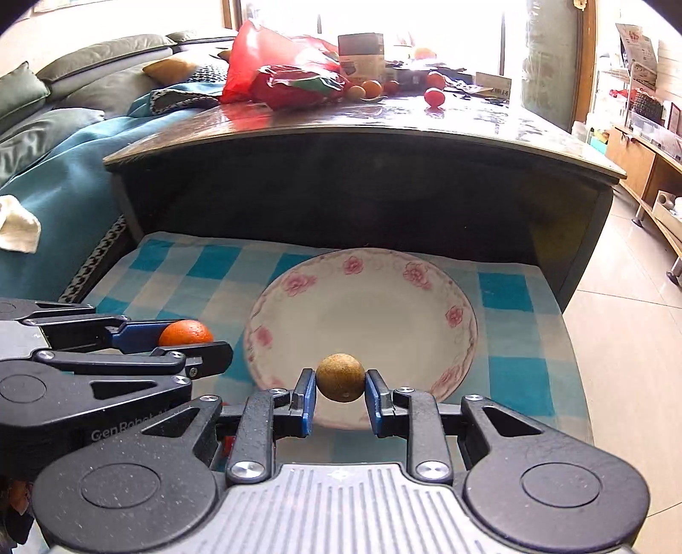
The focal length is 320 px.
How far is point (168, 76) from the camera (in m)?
0.880
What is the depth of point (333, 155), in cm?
28.1
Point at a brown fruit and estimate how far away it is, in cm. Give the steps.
Location: (340, 377)
Opposite edges: (340, 353), (340, 403)
Span in pixels = 403 − 353 = 50 px
True span ≈ 2.2 cm
Depth = focal length × true span / span in pixels = 320 × 2.2 / 50 = 14.1 cm
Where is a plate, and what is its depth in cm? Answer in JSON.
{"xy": [462, 311], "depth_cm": 24.3}
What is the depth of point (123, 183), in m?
0.354
